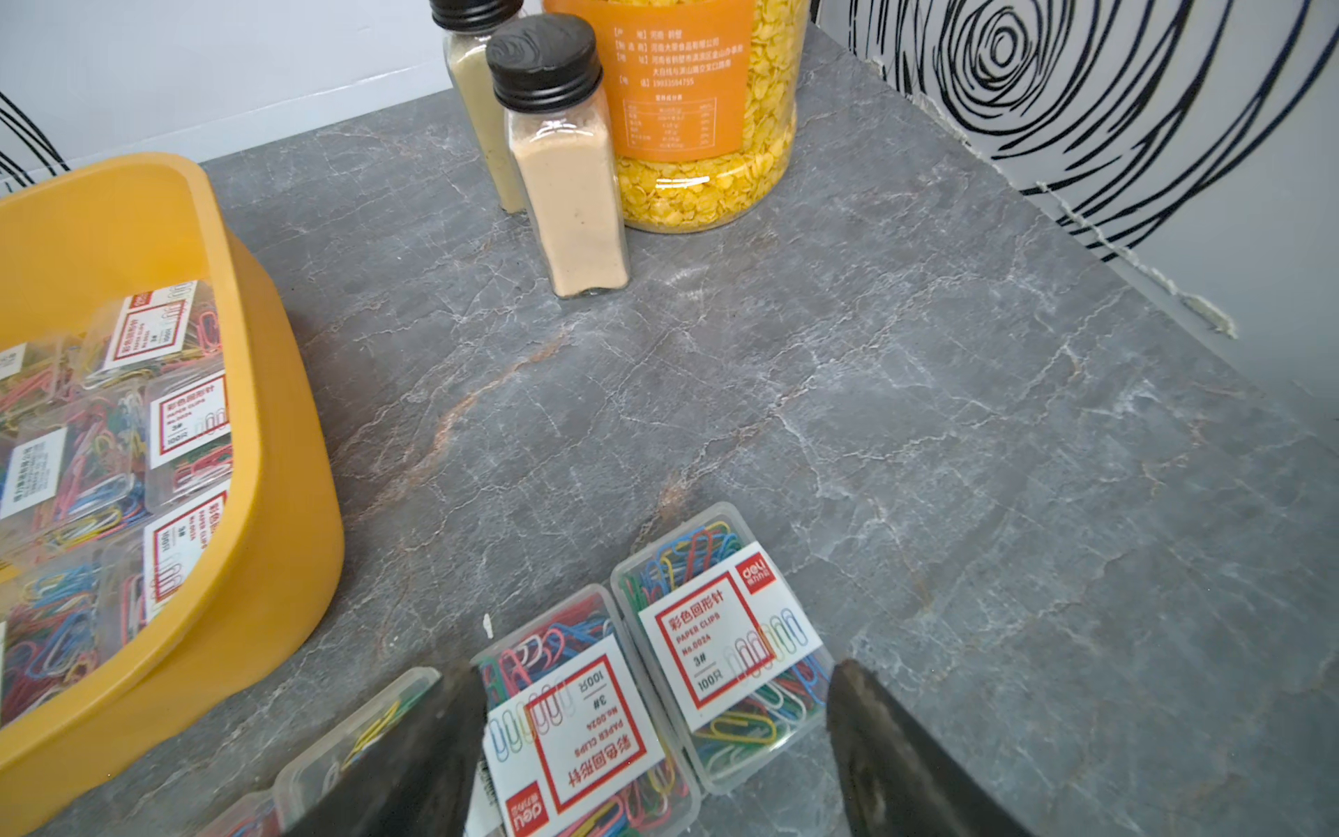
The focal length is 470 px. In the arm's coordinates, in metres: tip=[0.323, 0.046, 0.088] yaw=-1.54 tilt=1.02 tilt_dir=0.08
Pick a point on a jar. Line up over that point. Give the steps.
Jar: at (541, 54)
Going straight down, the gripper lands at: (671, 700)
Error right in the picture ≈ -0.042 m
Error up in the picture ≈ 0.186 m
Picture right, in the arm's axes = (cos(yaw), sin(yaw)) = (cos(-1.54), sin(-1.54)) = (0.031, -1.000)
Picture up, in the arm's axes = (-sin(yaw), cos(yaw)) = (1.000, 0.031)
Move = error right × picture right + error up × picture up = -0.042 × (0.031, -1.000) + 0.186 × (1.000, 0.031) = (0.185, 0.048) m
New position = tip + move = (0.323, 0.046) + (0.185, 0.048) = (0.508, 0.094) m
Length of the move = √(0.185² + 0.048²) = 0.191 m
Lined up already (within 0.02 m)? 0.191 ≥ 0.02, so no
